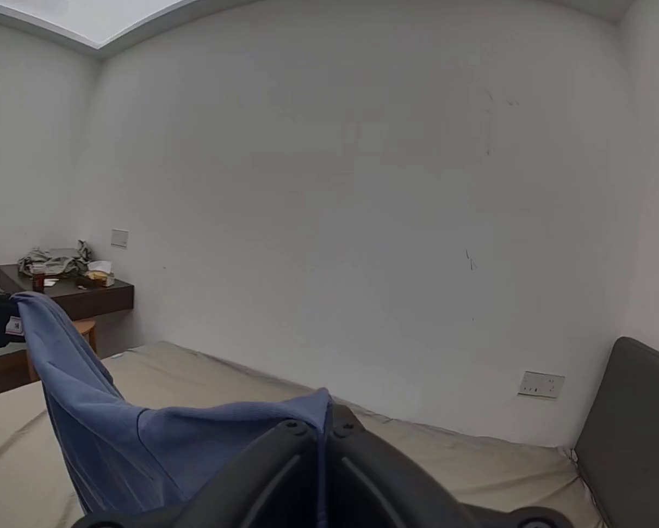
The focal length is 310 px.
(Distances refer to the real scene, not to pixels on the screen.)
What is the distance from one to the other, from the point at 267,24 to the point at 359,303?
1.372m

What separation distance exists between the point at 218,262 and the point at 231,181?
36.1 cm

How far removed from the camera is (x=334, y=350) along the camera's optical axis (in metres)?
1.154

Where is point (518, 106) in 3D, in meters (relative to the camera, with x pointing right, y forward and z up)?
(0.686, 0.900, 0.573)

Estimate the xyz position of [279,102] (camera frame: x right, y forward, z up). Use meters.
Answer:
(-0.207, 1.191, 0.688)

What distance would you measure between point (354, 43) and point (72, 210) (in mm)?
2142

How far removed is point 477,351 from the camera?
0.985m

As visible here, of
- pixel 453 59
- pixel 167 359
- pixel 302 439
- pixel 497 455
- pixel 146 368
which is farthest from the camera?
pixel 167 359

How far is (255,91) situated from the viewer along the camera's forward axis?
4.018 feet

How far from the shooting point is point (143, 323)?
1.497 meters

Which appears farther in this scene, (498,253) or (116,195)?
(116,195)

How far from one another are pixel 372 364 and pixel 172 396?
0.754 metres

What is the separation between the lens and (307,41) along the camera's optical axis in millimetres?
1141

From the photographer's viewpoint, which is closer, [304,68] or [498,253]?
[498,253]

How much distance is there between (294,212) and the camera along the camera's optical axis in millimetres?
1185

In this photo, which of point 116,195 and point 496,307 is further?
point 116,195

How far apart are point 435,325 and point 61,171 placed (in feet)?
8.289

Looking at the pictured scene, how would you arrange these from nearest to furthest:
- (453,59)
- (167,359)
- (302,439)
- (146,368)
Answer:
(302,439)
(453,59)
(146,368)
(167,359)

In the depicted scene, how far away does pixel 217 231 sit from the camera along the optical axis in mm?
1307

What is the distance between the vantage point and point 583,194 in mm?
841

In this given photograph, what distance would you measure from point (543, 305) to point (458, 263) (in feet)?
1.140

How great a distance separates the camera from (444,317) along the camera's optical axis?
102.1 cm

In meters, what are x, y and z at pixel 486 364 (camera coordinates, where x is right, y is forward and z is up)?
(0.561, 0.973, -0.351)
